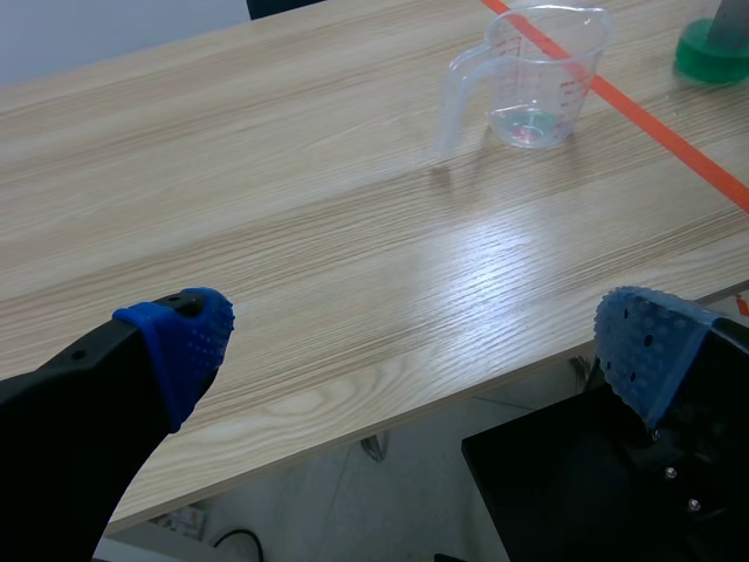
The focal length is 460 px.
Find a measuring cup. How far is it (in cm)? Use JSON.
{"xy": [536, 63], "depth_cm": 32.7}
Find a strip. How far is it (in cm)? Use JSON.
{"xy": [703, 166], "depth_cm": 36.4}
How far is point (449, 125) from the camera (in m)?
0.37
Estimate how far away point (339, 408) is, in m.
0.28
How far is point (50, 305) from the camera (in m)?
0.36
